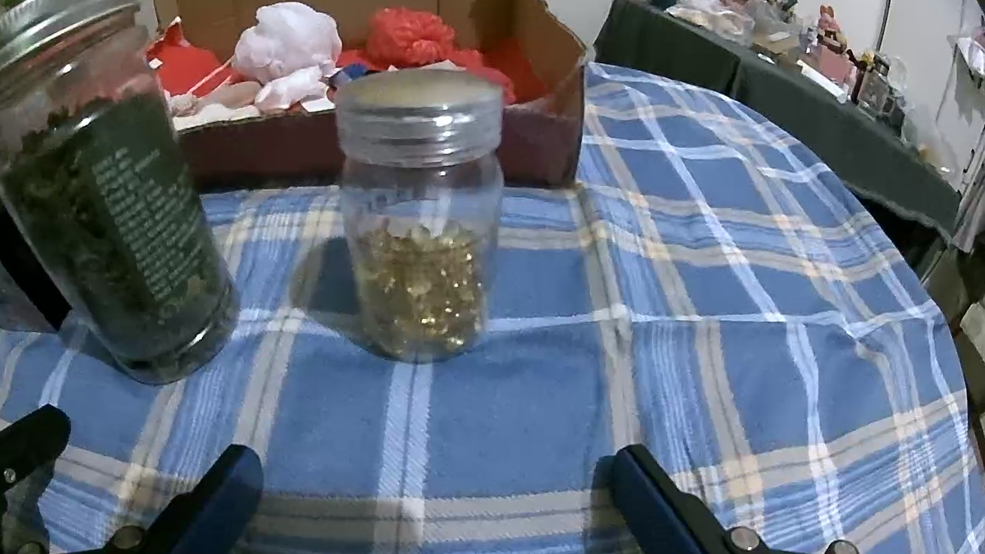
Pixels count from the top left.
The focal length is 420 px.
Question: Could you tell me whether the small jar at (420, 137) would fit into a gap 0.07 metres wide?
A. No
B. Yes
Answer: B. Yes

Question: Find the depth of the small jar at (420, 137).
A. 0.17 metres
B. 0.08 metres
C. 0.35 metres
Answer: B. 0.08 metres

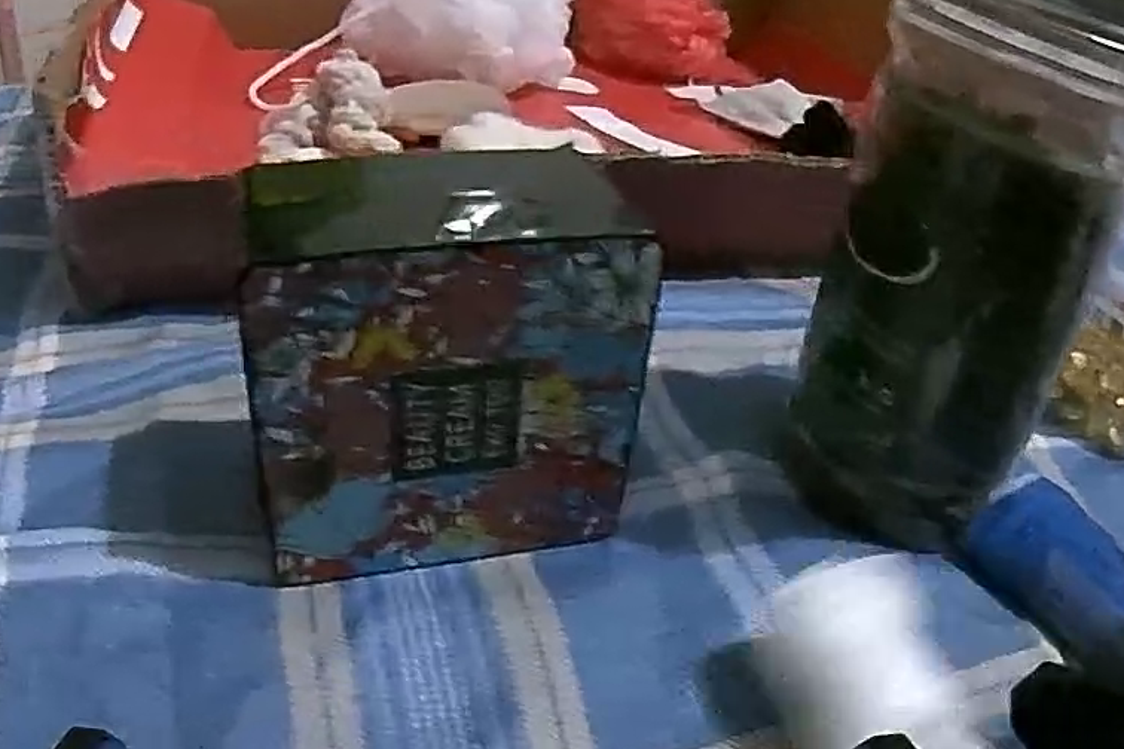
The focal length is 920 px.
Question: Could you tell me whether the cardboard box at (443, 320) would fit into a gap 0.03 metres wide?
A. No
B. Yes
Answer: A. No

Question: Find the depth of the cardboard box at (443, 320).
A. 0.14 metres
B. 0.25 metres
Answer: A. 0.14 metres

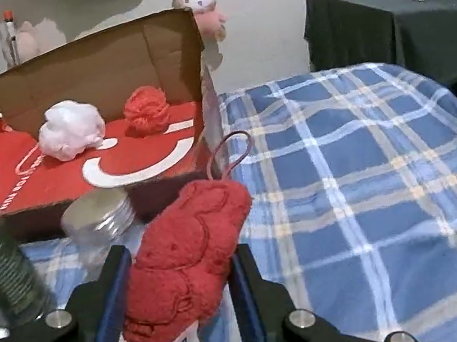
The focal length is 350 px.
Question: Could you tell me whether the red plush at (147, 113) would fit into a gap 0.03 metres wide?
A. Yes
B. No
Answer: B. No

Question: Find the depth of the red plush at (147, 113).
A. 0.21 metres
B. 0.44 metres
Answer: B. 0.44 metres

